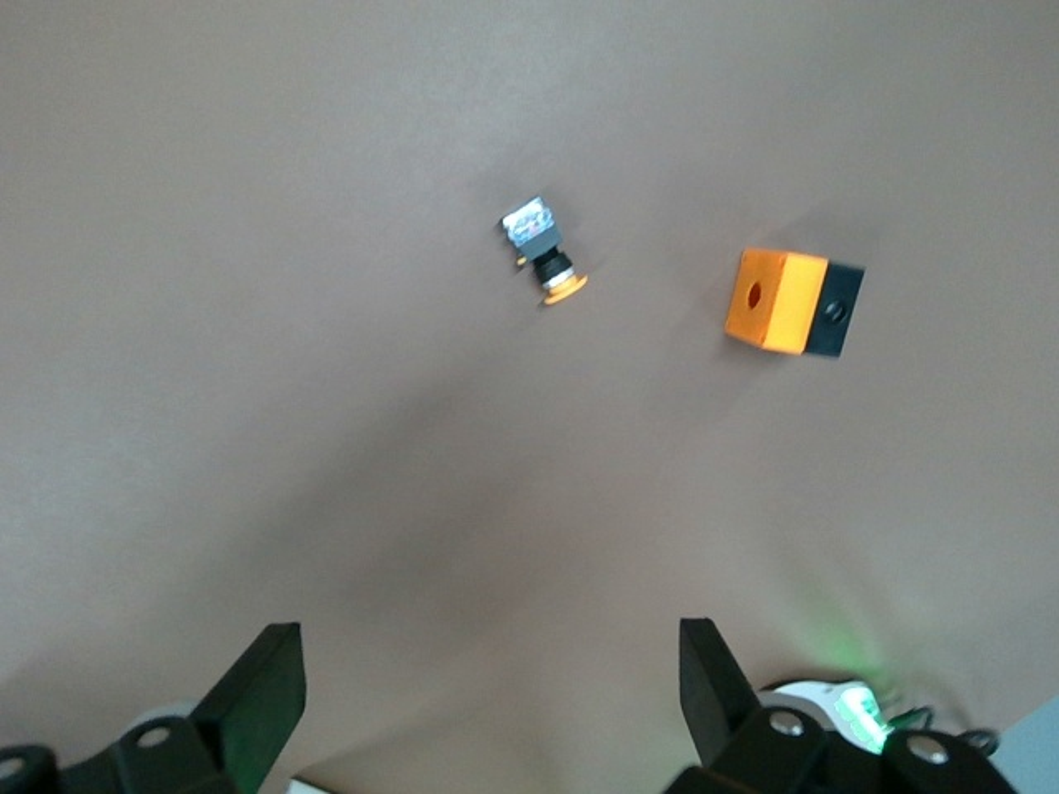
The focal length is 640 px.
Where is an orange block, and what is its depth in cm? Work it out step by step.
Location: (778, 282)
Opposite edges: (763, 348), (787, 252)
Size in the image = √((787 − 763)² + (348 − 252)²) = 99 px
True size ≈ 7.3 cm
Depth = focal length × true size ÷ size in the image = 640 × 7.3 ÷ 99 = 47.2 cm
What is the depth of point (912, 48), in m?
0.508
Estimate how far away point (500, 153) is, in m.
0.489
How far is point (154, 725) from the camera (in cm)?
10.5
